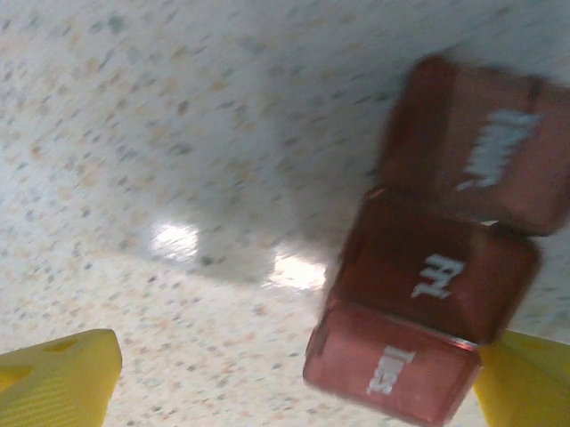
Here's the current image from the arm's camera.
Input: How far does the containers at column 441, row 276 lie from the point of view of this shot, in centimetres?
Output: 7.5
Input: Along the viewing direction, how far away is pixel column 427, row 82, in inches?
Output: 2.8
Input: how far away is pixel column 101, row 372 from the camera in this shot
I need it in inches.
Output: 3.4
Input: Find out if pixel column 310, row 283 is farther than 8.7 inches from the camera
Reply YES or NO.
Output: NO.
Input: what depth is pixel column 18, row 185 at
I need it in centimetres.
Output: 12.2
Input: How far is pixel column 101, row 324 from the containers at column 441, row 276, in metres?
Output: 0.123
